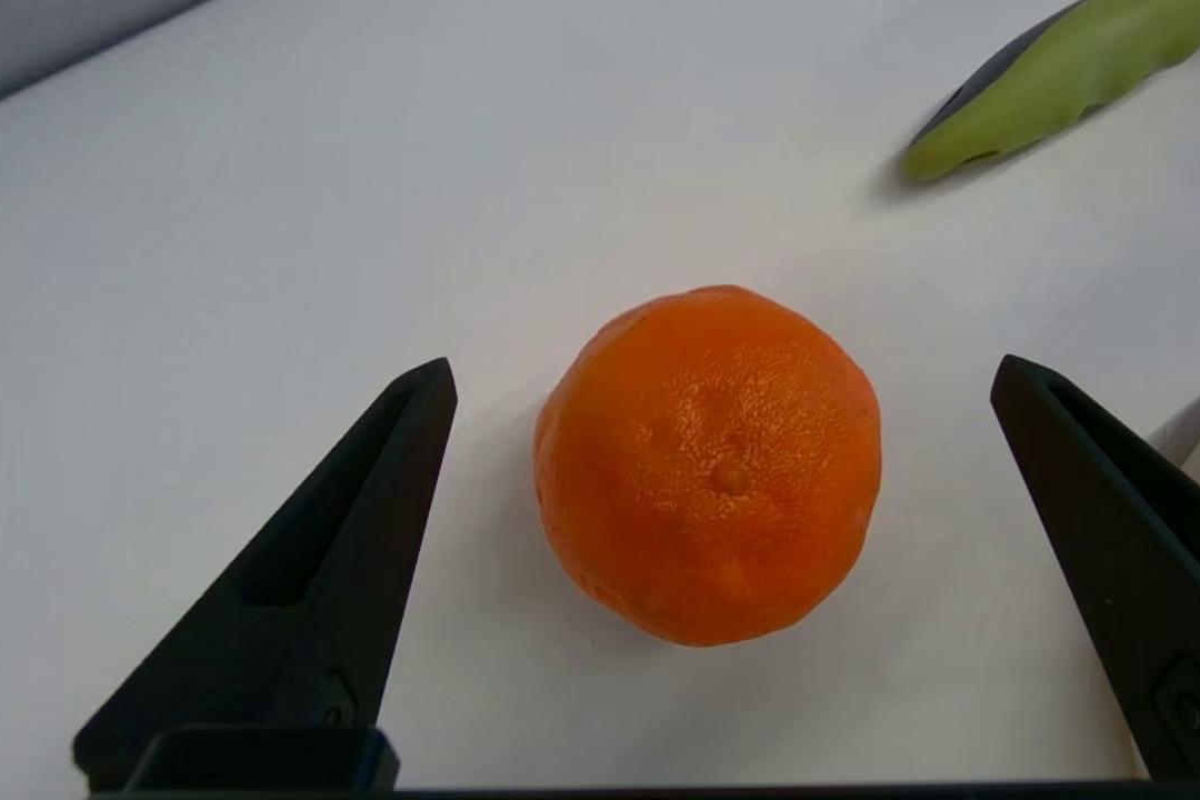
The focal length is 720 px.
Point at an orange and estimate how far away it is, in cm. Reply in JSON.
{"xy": [710, 420], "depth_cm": 12.4}
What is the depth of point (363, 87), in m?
0.193
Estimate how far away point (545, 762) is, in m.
0.185
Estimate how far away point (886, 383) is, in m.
0.209
